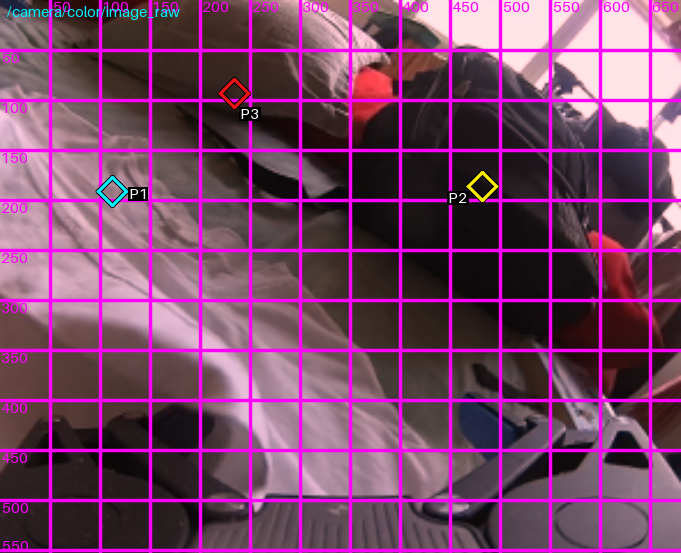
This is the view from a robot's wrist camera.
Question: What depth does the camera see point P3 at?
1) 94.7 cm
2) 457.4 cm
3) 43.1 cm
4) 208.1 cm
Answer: 3)

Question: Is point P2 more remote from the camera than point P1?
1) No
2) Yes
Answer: 2)

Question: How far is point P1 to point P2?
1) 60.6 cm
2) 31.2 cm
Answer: 2)

